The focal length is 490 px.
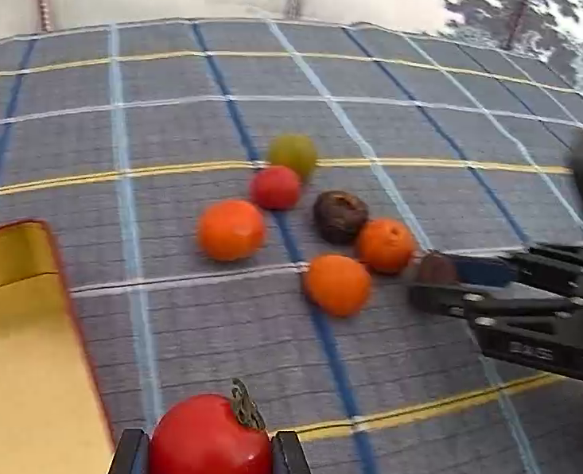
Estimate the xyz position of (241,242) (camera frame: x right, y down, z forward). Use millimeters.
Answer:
(-30, 4, 291)

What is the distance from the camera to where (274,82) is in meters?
0.50

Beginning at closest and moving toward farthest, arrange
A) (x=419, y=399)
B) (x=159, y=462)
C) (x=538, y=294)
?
(x=159, y=462) < (x=419, y=399) < (x=538, y=294)

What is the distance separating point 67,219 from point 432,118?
38.1cm

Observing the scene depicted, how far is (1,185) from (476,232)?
1.236 feet

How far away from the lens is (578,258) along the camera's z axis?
0.28 m

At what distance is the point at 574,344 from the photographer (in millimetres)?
202

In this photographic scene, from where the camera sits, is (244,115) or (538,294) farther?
(244,115)

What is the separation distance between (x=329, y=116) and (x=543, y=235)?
22.7 cm

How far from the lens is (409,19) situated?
3.206ft

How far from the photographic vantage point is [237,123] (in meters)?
0.43

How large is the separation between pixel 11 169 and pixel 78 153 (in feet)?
0.19

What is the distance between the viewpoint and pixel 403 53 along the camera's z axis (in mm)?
636

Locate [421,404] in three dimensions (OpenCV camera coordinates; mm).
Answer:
(77, 92, 262)

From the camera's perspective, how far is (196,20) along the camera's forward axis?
610 mm

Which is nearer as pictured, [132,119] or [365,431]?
[365,431]

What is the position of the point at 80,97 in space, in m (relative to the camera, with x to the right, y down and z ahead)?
(-0.197, -0.142, 0.431)

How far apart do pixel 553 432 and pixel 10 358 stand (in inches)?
13.13

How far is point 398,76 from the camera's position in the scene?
22.42 inches

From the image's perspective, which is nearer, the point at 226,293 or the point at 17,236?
the point at 17,236

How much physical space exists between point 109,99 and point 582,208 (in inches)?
15.84

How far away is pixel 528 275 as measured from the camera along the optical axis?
29.3 centimetres

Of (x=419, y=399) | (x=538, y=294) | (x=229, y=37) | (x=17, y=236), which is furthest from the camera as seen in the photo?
(x=229, y=37)
